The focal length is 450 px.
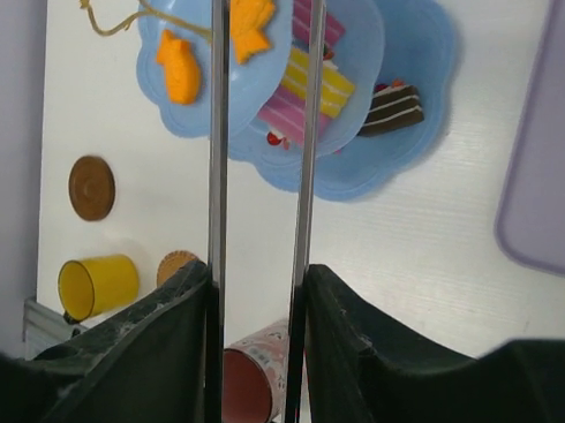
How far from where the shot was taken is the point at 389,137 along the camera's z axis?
1.545ft

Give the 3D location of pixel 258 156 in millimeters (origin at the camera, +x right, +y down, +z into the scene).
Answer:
(-22, -52, 427)

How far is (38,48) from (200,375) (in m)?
0.872

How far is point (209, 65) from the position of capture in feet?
1.107

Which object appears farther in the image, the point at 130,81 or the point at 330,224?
the point at 130,81

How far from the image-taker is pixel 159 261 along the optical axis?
66.7cm

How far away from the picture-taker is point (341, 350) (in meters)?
0.080

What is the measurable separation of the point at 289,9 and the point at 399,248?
0.280 meters

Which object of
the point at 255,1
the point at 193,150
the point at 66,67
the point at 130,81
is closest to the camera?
the point at 255,1

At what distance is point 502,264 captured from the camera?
1.407 feet

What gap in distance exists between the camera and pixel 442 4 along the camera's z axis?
0.441 metres

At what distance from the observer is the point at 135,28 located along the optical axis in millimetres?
660

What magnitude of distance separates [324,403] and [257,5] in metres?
0.267

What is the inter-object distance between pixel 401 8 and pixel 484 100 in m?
0.123

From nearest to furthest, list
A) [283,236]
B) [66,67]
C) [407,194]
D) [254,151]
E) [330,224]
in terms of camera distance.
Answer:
[254,151], [407,194], [330,224], [283,236], [66,67]

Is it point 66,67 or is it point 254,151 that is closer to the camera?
point 254,151

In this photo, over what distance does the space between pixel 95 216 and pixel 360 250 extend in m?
0.454

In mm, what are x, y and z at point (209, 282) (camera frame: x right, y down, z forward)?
(-21, 20, 127)

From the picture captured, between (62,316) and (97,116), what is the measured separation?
0.370 meters

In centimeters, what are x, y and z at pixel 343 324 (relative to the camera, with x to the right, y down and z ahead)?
(1.2, 2.2, 8.9)

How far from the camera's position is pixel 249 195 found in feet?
1.880

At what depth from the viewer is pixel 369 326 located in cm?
8.7

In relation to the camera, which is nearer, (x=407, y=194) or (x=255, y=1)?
(x=255, y=1)
